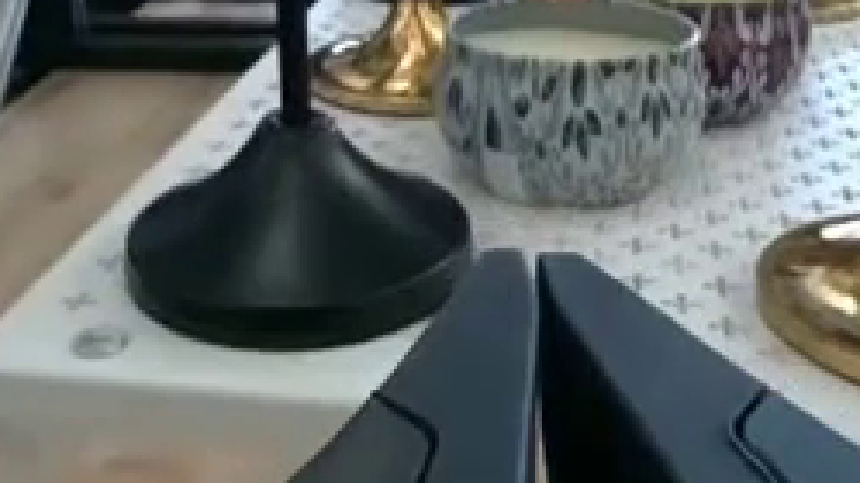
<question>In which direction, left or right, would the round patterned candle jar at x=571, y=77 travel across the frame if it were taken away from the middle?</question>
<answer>right</answer>
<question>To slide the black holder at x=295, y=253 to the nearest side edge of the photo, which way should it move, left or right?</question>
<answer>left</answer>
